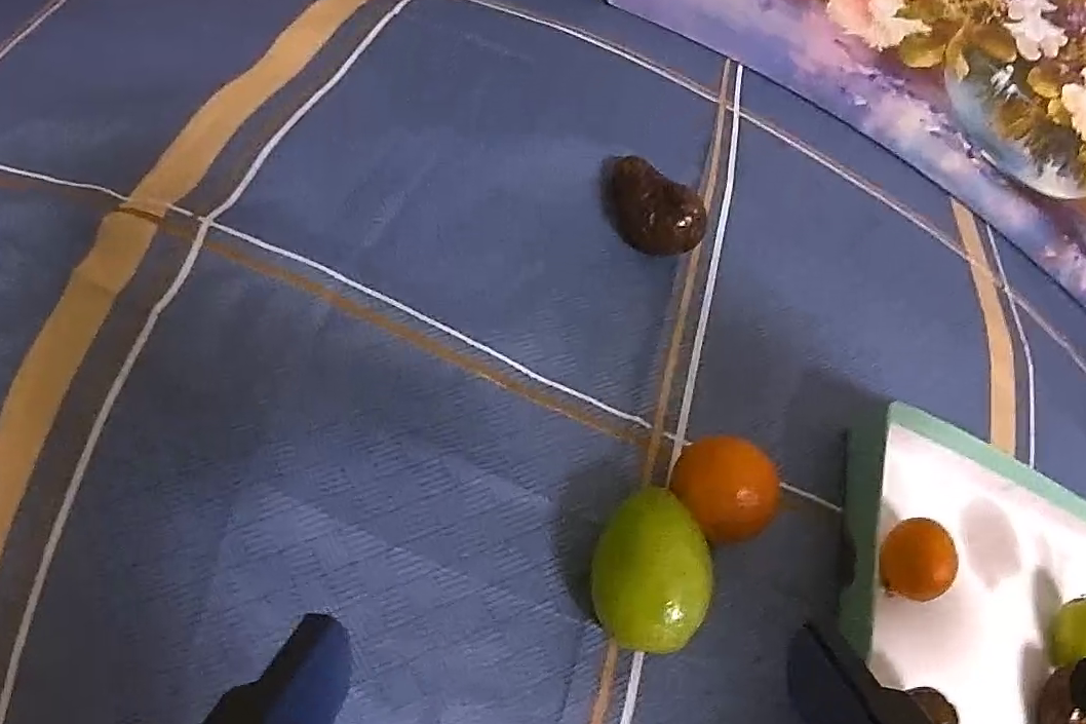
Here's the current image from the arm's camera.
Estimate the physical length of the green fruit at (652, 565) from the picture. [inches] -> 2.0in.
Estimate the green fruit at (652, 565)'s real width, not how big it looks in the image. [inches] -> 1.4in.
Of the two, the dark brown fruit at (657, 213) and the orange at (726, 482), which is closest to the camera? -> The orange.
